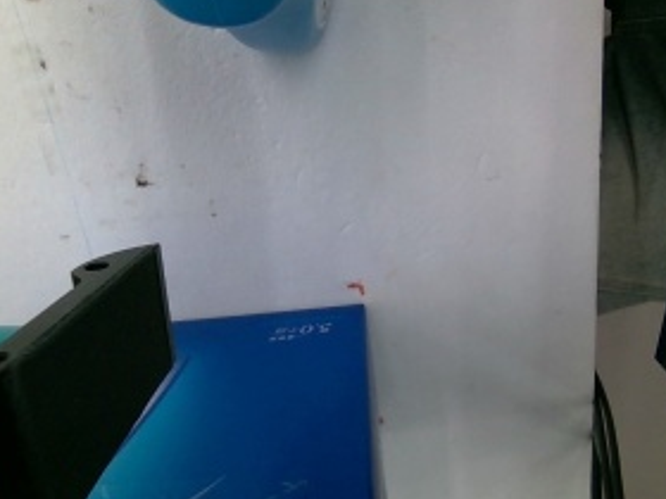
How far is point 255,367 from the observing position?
255 mm

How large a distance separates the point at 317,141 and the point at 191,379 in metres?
0.14

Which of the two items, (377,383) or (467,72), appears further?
(377,383)

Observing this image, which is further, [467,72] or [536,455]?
[536,455]

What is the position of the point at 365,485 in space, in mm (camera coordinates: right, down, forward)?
(11, 79, 172)

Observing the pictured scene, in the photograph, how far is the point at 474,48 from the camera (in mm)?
266

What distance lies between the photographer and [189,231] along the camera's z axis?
30.2 centimetres

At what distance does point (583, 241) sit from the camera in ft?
0.97

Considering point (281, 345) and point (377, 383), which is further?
point (377, 383)

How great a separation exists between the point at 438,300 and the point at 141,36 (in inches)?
8.56

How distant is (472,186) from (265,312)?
143mm

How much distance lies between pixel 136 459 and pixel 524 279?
0.22 meters

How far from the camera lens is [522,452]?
1.119 ft

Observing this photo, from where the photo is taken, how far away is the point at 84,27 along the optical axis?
0.891 feet

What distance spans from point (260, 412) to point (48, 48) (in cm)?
21.5

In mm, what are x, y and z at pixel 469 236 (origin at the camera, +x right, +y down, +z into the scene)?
(80, -8, 297)

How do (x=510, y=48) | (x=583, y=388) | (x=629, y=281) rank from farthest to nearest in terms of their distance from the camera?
(x=629, y=281) → (x=583, y=388) → (x=510, y=48)

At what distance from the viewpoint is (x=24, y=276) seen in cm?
31.4

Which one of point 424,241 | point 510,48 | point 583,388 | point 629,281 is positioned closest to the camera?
point 510,48

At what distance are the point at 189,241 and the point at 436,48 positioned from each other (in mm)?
173

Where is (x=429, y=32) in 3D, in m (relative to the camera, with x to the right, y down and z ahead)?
(0.050, -0.113, 0.265)

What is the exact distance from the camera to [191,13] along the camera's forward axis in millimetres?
134

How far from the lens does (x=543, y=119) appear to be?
275 millimetres
